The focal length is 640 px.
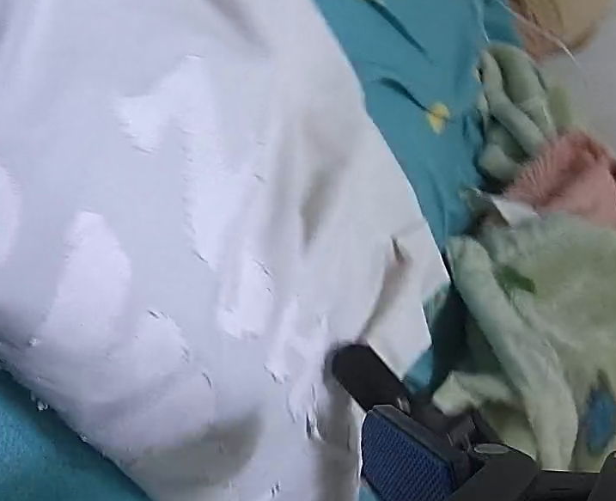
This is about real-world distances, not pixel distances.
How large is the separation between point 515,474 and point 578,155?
2.448ft

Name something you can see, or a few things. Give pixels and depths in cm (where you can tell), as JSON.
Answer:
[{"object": "green fleece blanket", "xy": [578, 314], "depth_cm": 57.9}, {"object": "white T-shirt", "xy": [80, 177]}]

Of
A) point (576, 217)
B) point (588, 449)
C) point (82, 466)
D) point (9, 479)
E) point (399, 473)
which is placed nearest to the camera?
point (399, 473)

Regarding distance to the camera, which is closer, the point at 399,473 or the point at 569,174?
the point at 399,473

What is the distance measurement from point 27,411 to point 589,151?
0.755 metres

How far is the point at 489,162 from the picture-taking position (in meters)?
0.790

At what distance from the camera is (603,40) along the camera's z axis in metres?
1.341

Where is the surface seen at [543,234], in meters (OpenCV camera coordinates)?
(0.241, -0.017, 0.622)

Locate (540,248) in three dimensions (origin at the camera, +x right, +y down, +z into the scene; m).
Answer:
(0.234, -0.002, 0.611)

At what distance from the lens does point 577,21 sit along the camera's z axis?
3.725 ft

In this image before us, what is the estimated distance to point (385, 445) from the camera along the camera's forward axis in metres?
0.130

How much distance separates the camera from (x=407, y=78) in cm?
51.5

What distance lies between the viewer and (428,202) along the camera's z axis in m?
0.544

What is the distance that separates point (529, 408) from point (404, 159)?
0.742 feet

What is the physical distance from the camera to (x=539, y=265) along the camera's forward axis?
0.603 meters

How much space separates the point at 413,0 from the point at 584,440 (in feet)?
1.412

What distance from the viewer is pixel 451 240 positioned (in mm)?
636
